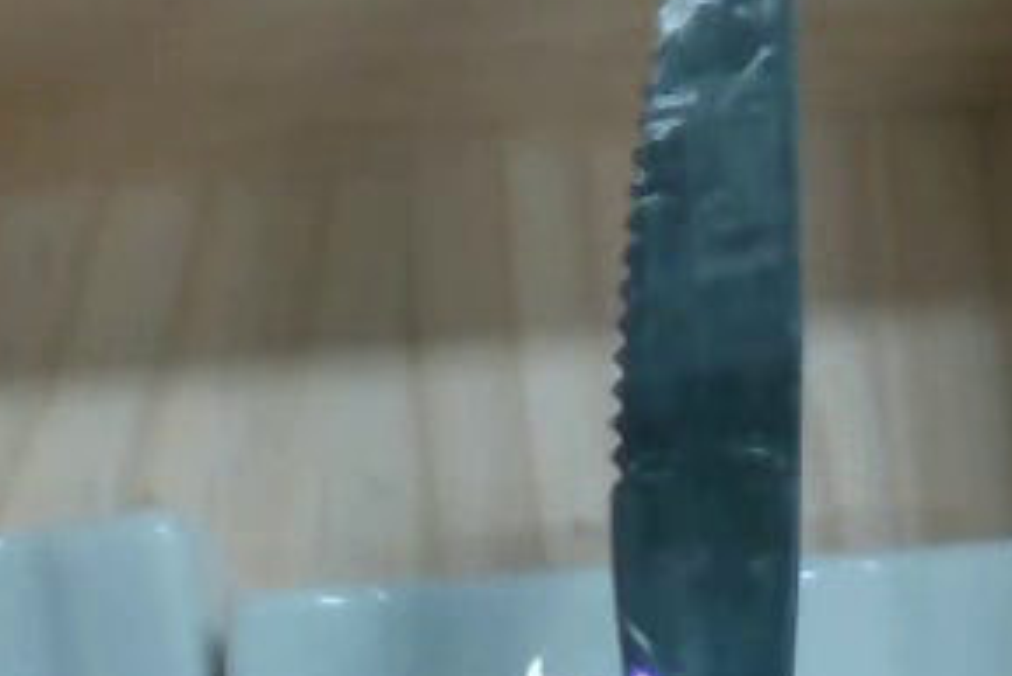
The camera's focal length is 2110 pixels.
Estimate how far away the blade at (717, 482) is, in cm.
16.6
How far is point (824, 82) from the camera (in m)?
0.280
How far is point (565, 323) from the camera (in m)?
0.286
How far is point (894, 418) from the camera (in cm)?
27.9
